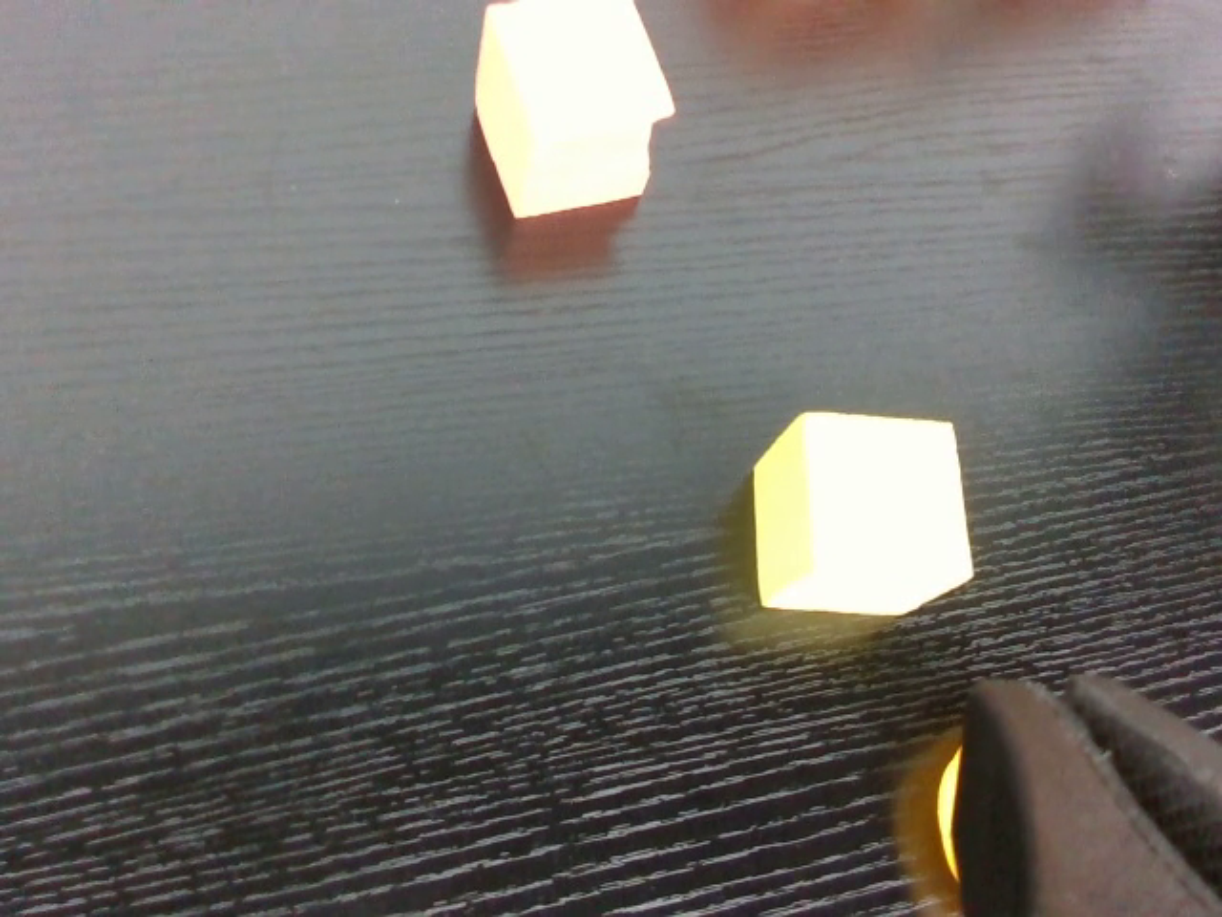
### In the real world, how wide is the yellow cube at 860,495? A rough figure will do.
5 centimeters

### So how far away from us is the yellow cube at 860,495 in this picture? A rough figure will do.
25 centimeters

